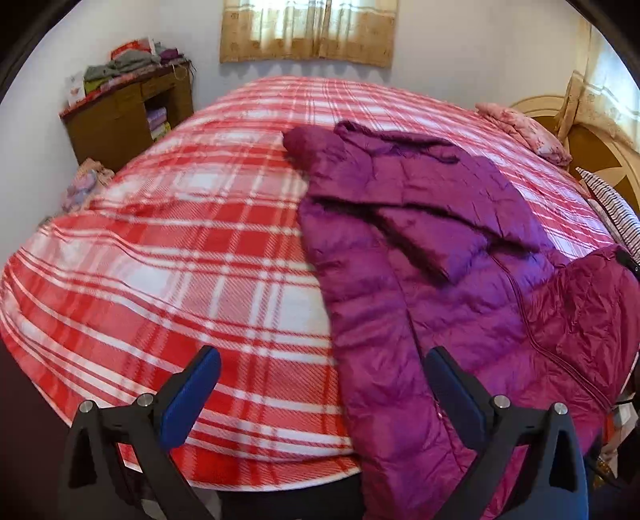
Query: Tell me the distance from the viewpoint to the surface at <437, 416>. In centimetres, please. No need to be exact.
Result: Roughly 15cm.
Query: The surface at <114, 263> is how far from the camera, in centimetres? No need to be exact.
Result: It's roughly 21cm from the lens.
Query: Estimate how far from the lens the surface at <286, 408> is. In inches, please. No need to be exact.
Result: Roughly 6in.
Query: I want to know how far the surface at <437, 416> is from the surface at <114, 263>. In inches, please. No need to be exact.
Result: About 14in apart.
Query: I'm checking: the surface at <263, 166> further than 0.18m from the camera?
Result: Yes
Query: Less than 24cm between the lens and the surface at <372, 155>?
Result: No
